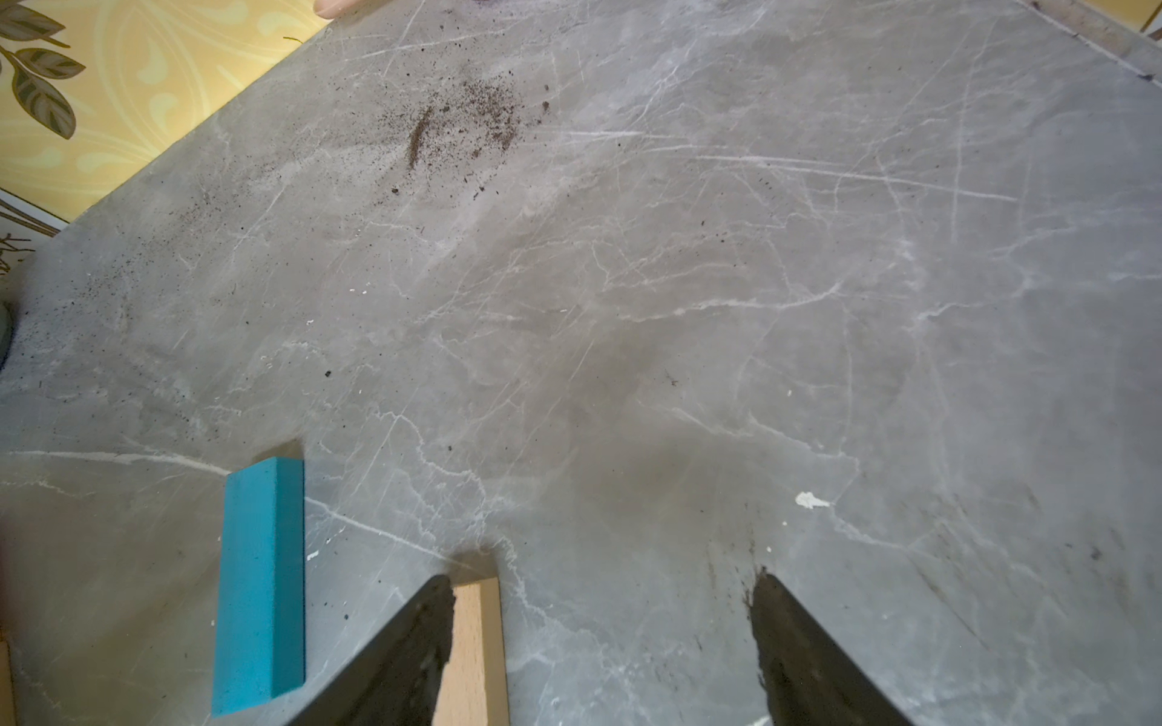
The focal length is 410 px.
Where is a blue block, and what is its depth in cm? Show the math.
Location: (260, 648)
Edges: (220, 585), (303, 590)
Size in pixels = sqrt((303 - 220)^2 + (590 - 585)^2) = 83 px
True size ≈ 3.4 cm
Distance from the camera = focal length * true size / size in pixels = 410 * 3.4 / 83 = 16.8 cm
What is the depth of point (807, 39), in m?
0.20
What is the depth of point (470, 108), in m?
0.24
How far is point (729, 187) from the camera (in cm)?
18.3
